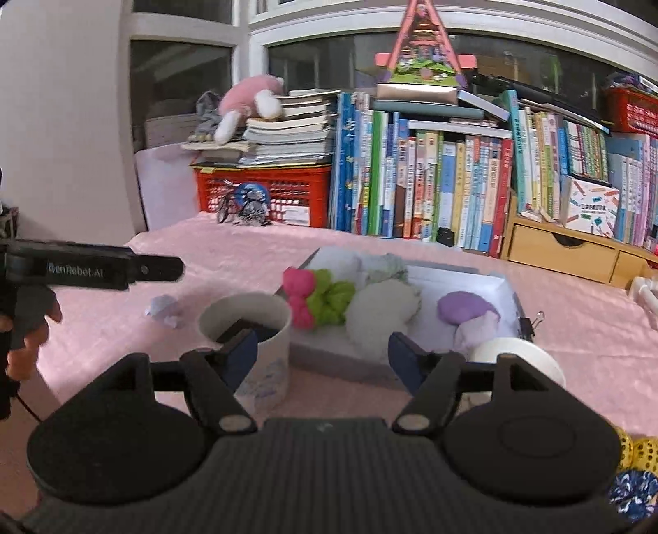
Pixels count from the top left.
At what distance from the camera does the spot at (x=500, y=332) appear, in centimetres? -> Approx. 31.5 cm.
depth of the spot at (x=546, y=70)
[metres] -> Approx. 0.519 m.
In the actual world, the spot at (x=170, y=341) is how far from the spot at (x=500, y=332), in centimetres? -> Approx. 39.2 cm.
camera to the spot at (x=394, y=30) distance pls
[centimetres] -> Approx. 59.9 cm.
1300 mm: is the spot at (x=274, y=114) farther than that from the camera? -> No.
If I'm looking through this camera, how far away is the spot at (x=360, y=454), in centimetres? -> Approx. 4.5 cm.
